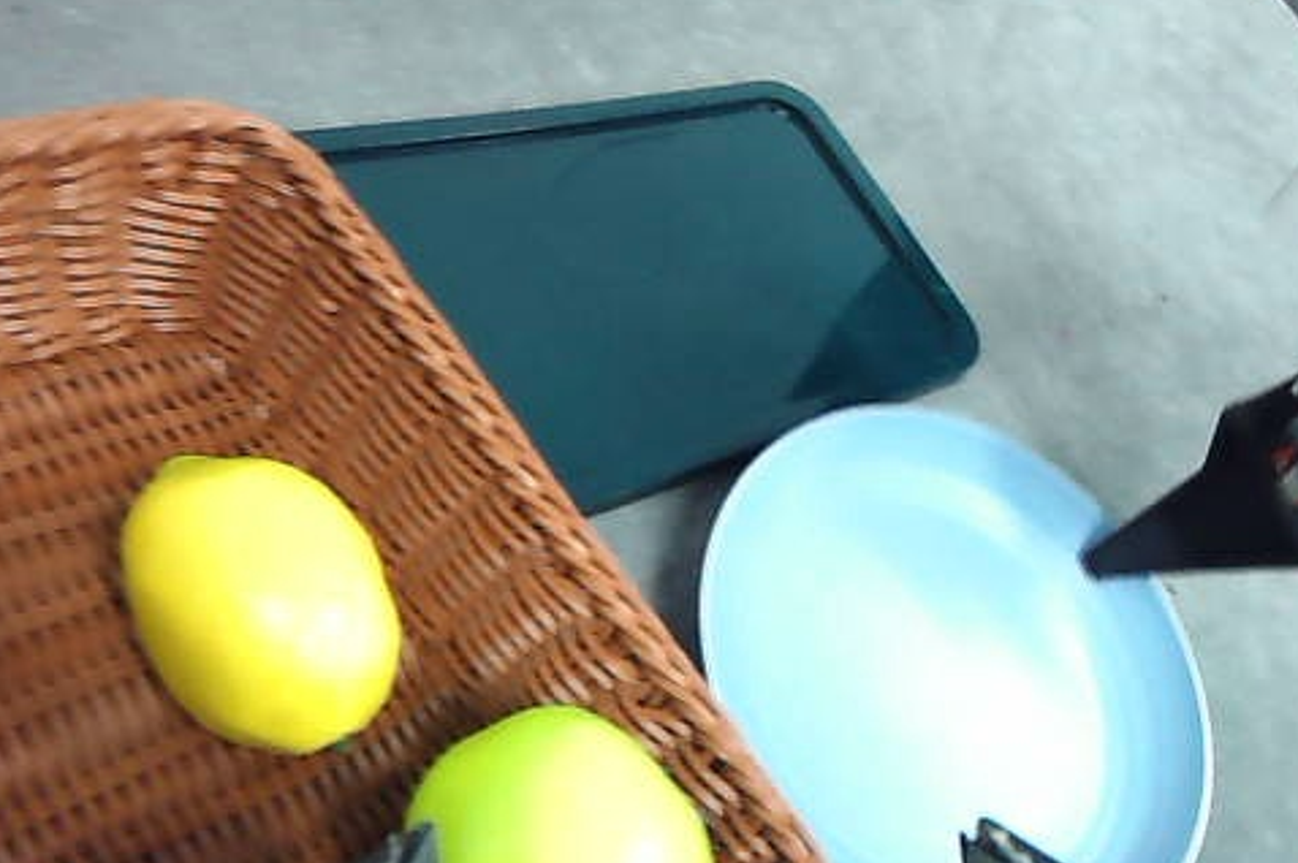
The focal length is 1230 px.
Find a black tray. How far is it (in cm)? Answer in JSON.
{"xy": [631, 261], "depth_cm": 46.9}
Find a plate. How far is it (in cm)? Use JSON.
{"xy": [902, 641], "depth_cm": 44.5}
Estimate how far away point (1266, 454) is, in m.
0.408
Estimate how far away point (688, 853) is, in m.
0.278
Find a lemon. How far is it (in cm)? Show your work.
Pixel: (262, 603)
Endpoints: (203, 457), (319, 747)
Span in pixels = sqrt((319 - 203)**2 + (747 - 457)**2) = 312 px
True span ~ 7.5 cm
Depth = focal length * true span / span in pixels = 1230 * 7.5 / 312 = 29.6 cm
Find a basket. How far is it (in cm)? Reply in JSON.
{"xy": [4, 261], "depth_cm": 32.5}
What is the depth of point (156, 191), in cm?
34.2
